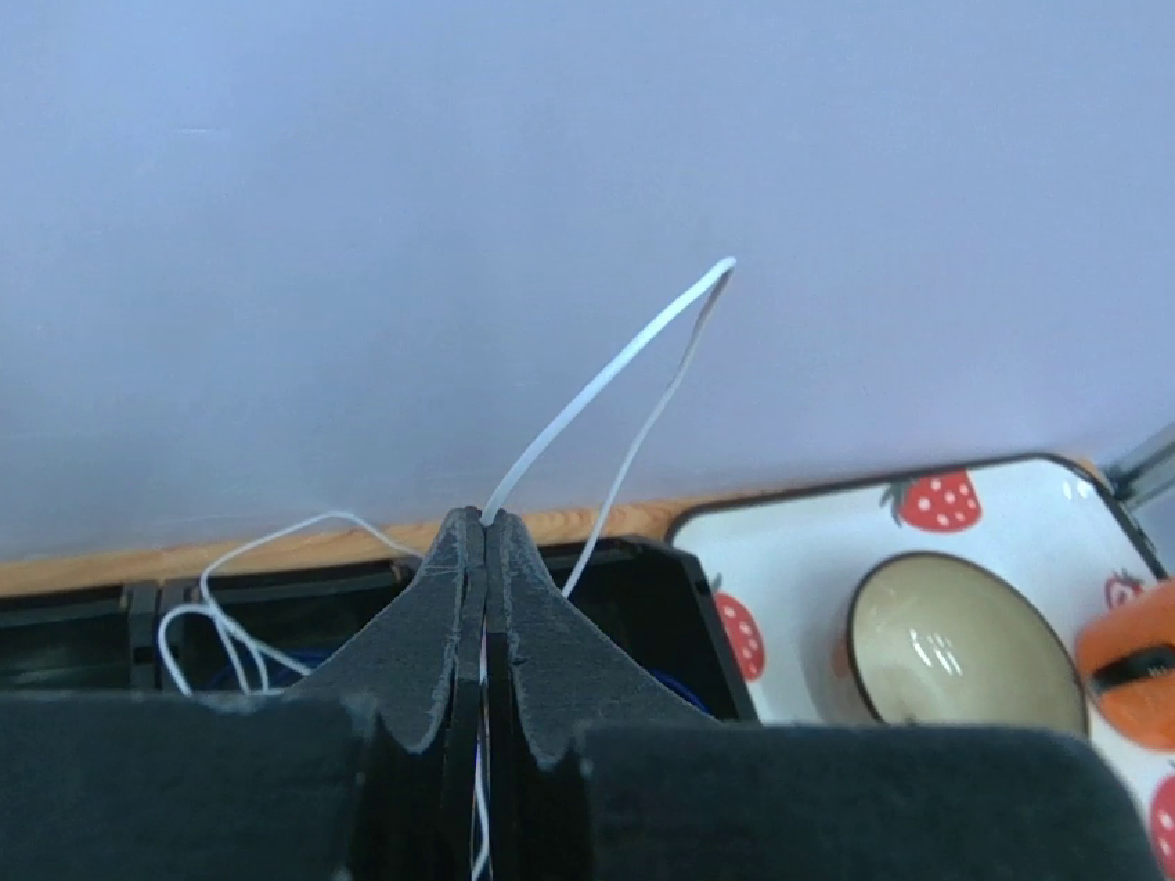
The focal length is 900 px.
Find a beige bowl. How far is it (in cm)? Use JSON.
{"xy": [959, 658], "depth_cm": 47.8}
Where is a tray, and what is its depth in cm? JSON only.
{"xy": [788, 547], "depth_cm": 53.1}
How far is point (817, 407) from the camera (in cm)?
48.3
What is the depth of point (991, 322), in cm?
44.7
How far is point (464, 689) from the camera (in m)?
0.080
